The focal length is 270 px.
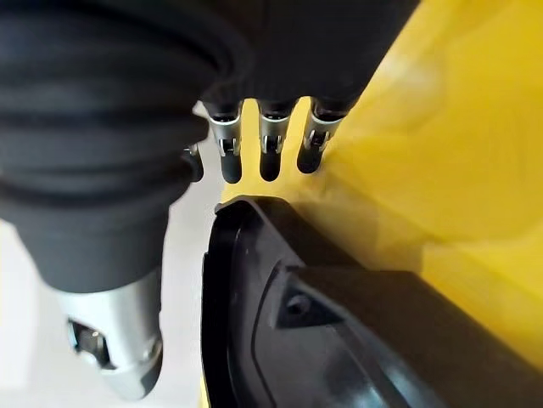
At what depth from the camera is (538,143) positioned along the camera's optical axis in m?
0.083

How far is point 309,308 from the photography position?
8.5 centimetres

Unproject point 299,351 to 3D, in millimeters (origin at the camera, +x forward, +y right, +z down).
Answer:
(172, 26, 86)

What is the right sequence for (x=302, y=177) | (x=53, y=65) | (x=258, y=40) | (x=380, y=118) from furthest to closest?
1. (x=302, y=177)
2. (x=380, y=118)
3. (x=258, y=40)
4. (x=53, y=65)

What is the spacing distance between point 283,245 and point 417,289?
2.07 inches

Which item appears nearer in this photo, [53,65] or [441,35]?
[53,65]

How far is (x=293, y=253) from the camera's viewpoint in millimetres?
112

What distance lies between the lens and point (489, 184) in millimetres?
94

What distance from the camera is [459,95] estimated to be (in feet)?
0.344

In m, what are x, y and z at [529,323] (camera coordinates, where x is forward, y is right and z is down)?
(0.082, 0.085, 0.033)

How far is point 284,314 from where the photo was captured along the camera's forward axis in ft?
0.284

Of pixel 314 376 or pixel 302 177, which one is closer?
pixel 314 376

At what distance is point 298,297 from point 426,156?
0.084 m

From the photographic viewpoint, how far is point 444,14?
111mm

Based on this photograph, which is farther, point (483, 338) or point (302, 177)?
point (302, 177)

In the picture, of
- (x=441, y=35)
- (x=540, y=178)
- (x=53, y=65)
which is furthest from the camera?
(x=441, y=35)

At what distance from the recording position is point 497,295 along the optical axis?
9.0 cm

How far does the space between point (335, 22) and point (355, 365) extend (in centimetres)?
13.6

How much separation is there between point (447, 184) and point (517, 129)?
1.06 inches

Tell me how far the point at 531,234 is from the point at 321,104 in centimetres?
8.1

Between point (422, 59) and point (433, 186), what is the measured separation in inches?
2.25

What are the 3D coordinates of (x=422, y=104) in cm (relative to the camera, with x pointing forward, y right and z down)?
(11.8, 7.2, -4.9)

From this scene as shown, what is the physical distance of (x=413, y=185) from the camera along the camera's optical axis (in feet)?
0.391
